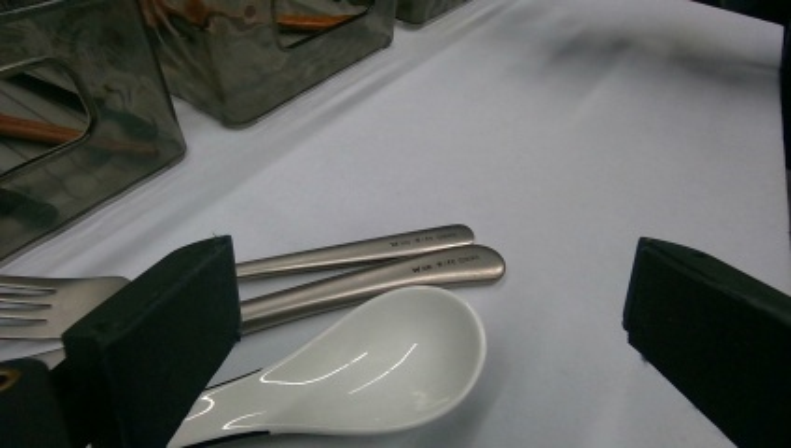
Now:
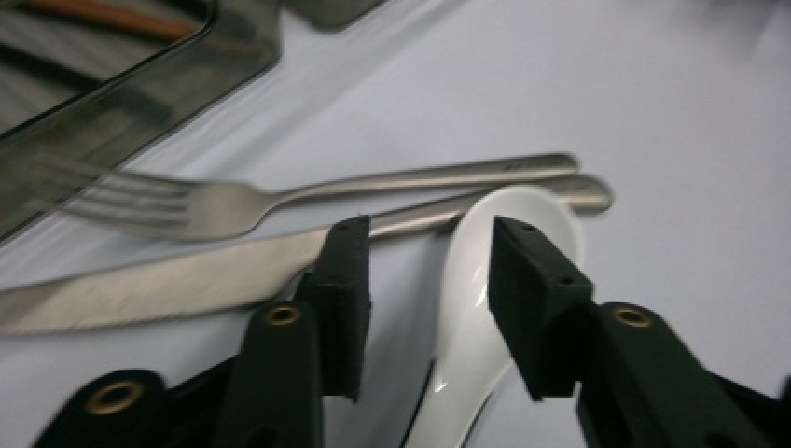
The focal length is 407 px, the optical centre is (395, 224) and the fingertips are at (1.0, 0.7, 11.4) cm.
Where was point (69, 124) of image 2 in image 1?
out of view
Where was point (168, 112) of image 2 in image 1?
[52, 214]
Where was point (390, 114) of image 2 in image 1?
[285, 199]
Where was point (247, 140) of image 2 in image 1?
[134, 235]
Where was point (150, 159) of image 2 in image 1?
[28, 260]
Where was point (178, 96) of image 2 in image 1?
[63, 196]
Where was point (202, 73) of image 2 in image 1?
[91, 173]
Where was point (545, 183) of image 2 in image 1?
[437, 256]
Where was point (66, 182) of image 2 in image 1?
out of view
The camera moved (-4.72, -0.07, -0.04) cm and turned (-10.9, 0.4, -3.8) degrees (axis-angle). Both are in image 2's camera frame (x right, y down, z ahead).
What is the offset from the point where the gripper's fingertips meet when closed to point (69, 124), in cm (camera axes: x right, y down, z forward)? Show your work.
In image 1: out of view, so can't triangulate
Depth ≈ 12.0 cm
Right of the camera = (x − centre x) × depth / focal length = (69 − 395) × 12.0 / 407 = -9.6 cm
Down from the camera = (y − centre y) × depth / focal length = (124 − 224) × 12.0 / 407 = -2.9 cm
From the fingertips = (right, down, depth) − fingertips = (-9.6, -2.9, 12.0) − (1.0, 0.7, 11.4) = (-10.6, -3.6, 0.6) cm
Between the fingers? no
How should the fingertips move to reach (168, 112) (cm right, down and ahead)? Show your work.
In image 1: (52, 214)
Lens distortion: small
Without the rotation = (52, 214) rotated by (10.9, -0.4, 3.8) degrees = (41, 111)
Shift in x = 41 − 168 = -127 px
Pixels from centre = 41 − 395 = -354 px
Depth = (focal length × move right − pixels from centre × move ahead) / shift = (407 × (-4.72) − (-354) × (-0.04)) / (-127) = (-1921.04 − 14.16) / (-127) = -1935.2 / (-127) = 15.2 cm
Right of the camera = (x − centre x) × depth / focal length = (168 − 395) × 15.2 / 407 = -8.5 cm
Down from the camera = (y − centre y) × depth / focal length = (112 − 224) × 15.2 / 407 = -4.2 cm
From the fingertips = (right, down, depth) − fingertips = (-8.5, -4.2, 15.2) − (1.0, 0.7, 11.4) = (-9.5, -4.9, 3.8) cm
Between the fingers? no
